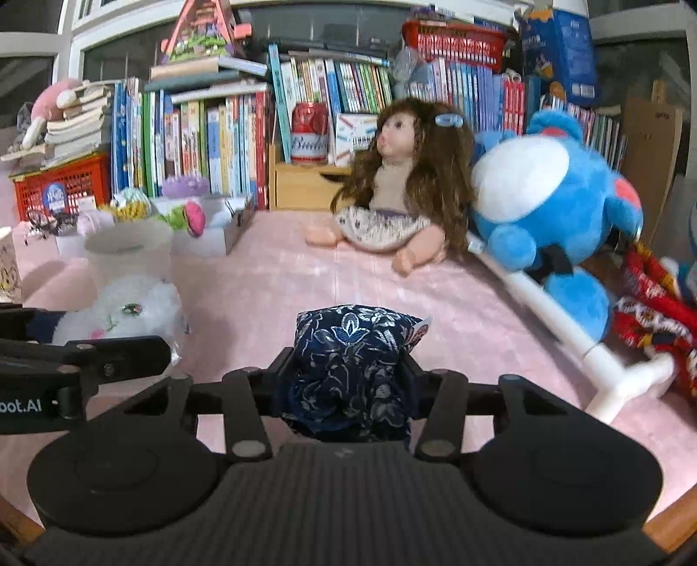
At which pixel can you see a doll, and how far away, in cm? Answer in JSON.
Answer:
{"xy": [400, 188], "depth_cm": 41.1}

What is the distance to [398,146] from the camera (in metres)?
0.404

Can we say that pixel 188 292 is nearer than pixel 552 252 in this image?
No

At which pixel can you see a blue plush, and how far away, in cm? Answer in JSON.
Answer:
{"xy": [545, 204], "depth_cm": 26.0}

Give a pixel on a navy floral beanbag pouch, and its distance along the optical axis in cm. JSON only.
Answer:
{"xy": [348, 348], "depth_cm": 12.9}

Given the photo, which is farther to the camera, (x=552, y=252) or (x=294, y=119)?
(x=294, y=119)

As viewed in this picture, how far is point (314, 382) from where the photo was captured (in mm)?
122

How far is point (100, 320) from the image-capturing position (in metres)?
0.126

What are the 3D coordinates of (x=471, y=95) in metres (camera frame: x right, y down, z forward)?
(0.245, -0.350, 0.523)

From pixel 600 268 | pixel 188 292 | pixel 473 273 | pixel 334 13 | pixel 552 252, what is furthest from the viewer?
pixel 334 13

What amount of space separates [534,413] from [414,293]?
25.9cm

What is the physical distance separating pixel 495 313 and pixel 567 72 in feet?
1.709

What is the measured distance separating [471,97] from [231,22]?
0.539 meters

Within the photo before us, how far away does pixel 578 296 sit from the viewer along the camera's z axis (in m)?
0.233

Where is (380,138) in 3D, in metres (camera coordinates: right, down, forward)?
(0.050, -0.192, 0.422)

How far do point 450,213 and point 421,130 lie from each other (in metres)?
0.130

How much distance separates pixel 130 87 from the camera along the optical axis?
0.465m

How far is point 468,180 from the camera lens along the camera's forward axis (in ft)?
1.095

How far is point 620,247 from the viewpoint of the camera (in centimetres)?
49.2

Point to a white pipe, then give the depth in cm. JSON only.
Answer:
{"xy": [563, 322], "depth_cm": 21.7}

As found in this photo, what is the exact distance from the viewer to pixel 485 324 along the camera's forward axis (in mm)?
281

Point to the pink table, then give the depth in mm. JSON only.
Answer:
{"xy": [270, 279], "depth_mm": 341}
